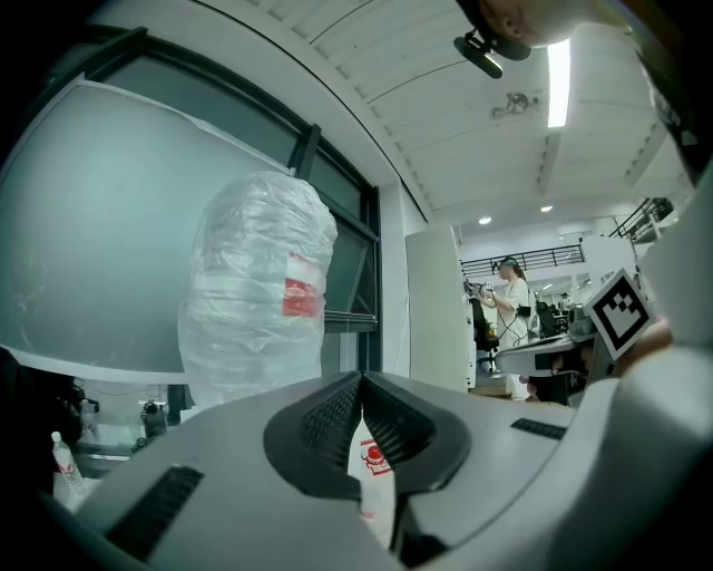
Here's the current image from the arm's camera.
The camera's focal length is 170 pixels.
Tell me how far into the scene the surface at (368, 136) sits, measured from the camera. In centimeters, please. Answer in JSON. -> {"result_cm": 125.4}
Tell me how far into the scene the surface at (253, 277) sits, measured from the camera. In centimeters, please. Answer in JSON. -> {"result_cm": 20.3}
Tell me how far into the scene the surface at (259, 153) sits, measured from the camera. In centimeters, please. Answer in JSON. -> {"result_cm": 79.8}
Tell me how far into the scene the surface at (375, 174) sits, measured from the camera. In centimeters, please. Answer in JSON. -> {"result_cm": 165.8}
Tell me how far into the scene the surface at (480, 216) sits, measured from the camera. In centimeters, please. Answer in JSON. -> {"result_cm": 221.5}
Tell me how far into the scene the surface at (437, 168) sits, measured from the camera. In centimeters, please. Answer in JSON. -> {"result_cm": 178.5}
